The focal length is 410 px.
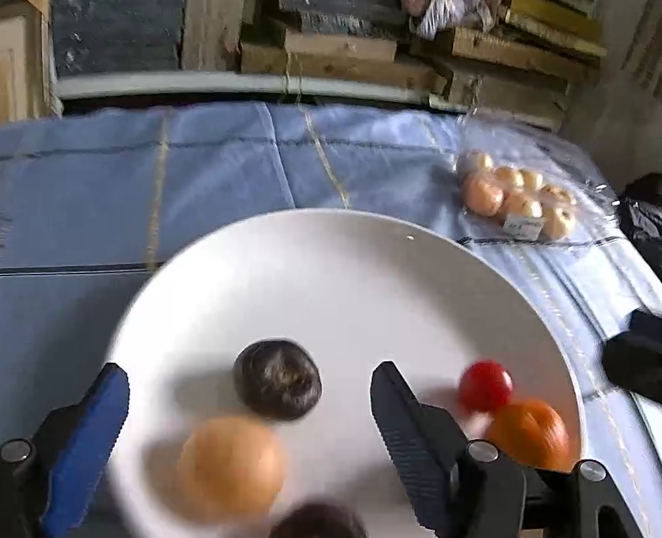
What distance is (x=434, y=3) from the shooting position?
96.3cm

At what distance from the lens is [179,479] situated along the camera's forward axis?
15.4 cm

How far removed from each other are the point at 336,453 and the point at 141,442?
93mm

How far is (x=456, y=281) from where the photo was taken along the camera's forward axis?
0.897 feet

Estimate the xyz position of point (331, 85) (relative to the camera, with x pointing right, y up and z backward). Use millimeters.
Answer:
(17, 546, -1156)

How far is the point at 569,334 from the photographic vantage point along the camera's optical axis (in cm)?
29.3

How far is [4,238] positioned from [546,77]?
1599 millimetres

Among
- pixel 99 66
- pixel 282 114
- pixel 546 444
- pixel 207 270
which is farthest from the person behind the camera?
pixel 99 66

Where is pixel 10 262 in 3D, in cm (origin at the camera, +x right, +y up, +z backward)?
(-22.5, 0.4, -22.8)

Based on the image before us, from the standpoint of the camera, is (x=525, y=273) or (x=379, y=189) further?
(x=379, y=189)

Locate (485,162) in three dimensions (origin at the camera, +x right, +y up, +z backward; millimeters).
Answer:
(160, 104, -388)

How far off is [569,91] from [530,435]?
166.4 cm

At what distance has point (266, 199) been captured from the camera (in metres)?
0.335

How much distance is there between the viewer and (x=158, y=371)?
184 millimetres

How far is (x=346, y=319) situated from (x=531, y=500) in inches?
7.39

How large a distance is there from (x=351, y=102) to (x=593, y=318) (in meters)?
1.073

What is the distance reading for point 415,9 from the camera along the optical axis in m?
1.007

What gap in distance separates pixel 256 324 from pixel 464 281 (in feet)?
0.464

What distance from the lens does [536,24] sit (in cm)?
105.9

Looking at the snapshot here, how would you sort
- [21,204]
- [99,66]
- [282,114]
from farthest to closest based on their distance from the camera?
1. [99,66]
2. [282,114]
3. [21,204]

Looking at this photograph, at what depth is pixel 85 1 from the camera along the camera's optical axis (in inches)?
31.45

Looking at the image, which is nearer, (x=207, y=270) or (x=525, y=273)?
(x=207, y=270)

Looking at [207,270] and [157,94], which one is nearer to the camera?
[207,270]
